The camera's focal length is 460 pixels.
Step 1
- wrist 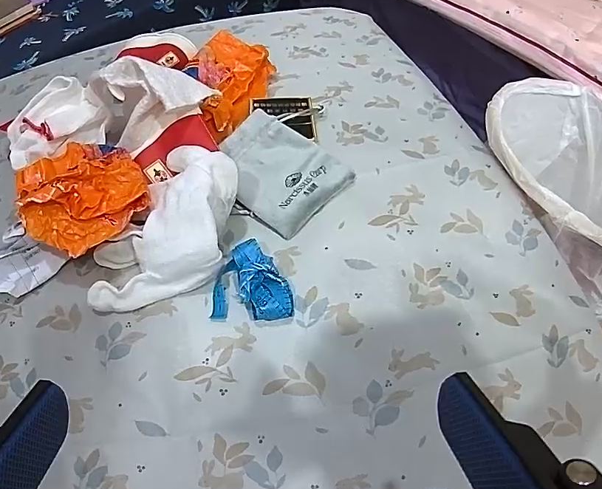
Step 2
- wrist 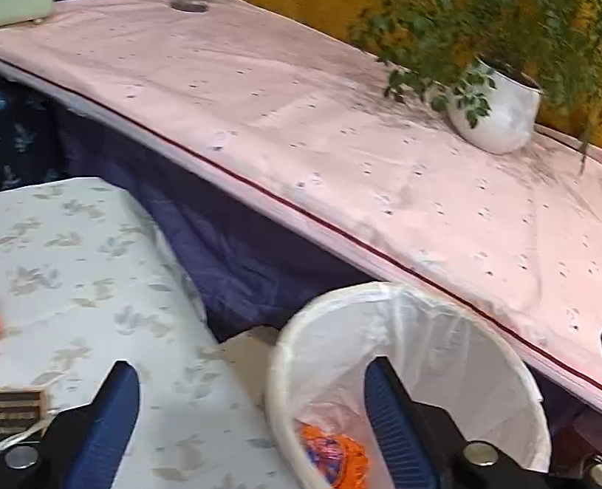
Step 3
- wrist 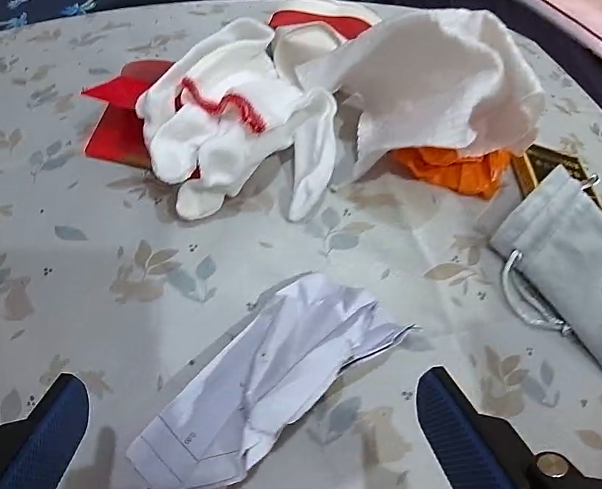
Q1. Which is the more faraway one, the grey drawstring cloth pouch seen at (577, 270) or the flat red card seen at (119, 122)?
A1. flat red card

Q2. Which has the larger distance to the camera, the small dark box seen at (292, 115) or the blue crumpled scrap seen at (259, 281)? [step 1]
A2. small dark box

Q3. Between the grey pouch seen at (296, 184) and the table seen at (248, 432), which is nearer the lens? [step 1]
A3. table

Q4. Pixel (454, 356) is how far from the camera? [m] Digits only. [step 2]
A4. 0.44

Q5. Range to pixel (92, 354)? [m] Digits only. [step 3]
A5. 0.16

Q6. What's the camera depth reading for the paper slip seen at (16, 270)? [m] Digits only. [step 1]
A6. 0.27

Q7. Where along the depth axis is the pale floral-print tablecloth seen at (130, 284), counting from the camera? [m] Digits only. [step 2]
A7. 0.36

